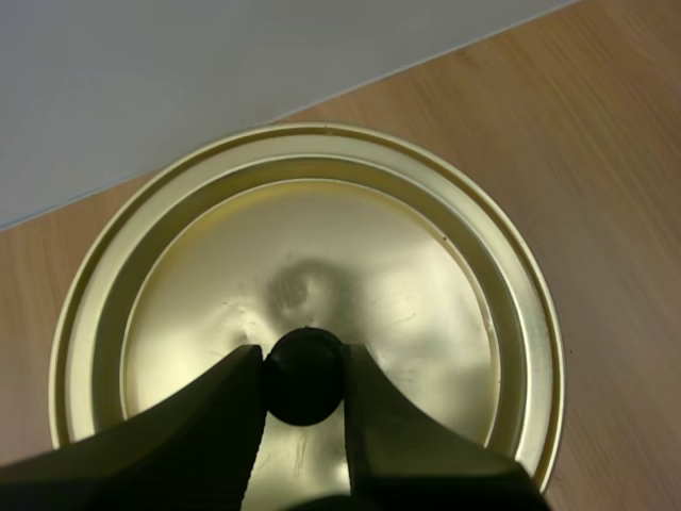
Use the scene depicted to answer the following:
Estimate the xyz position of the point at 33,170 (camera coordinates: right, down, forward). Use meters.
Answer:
(-0.228, -0.061, 0.297)

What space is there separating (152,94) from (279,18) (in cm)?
9.8

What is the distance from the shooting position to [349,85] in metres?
0.347

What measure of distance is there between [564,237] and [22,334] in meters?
0.423

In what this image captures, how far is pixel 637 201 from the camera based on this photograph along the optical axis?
1.014 feet

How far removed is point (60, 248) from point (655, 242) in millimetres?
465

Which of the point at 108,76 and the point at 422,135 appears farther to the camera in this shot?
the point at 422,135

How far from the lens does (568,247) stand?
304 mm

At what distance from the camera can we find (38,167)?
0.971 ft

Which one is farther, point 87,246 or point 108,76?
point 87,246

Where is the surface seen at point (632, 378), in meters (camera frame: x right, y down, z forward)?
(0.192, 0.084, 0.277)

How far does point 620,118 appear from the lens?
1.076 ft

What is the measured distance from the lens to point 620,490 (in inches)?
10.21

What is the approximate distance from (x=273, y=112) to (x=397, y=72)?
0.111 m

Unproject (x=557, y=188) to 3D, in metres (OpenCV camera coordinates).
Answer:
(0.161, -0.051, 0.317)

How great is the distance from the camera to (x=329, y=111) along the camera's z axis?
0.349 m

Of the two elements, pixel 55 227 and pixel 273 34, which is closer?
pixel 273 34

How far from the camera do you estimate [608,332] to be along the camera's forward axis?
0.286m

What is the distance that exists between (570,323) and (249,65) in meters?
0.287

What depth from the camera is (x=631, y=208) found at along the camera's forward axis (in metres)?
0.308

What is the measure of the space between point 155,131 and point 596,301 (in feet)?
1.130
